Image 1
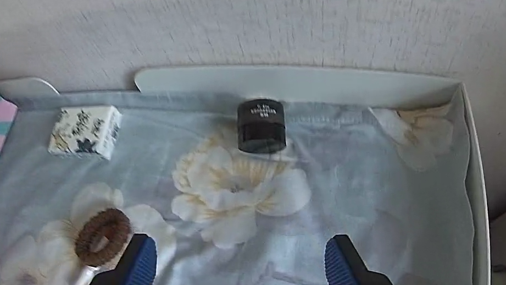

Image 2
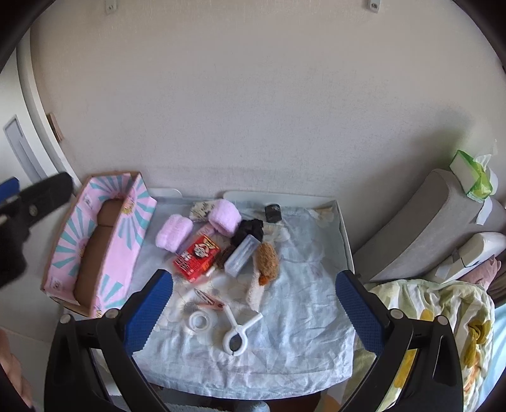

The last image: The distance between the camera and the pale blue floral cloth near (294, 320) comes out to 29 centimeters.
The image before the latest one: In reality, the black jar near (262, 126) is 3 centimeters wide.
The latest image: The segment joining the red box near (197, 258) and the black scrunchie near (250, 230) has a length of 11 centimeters.
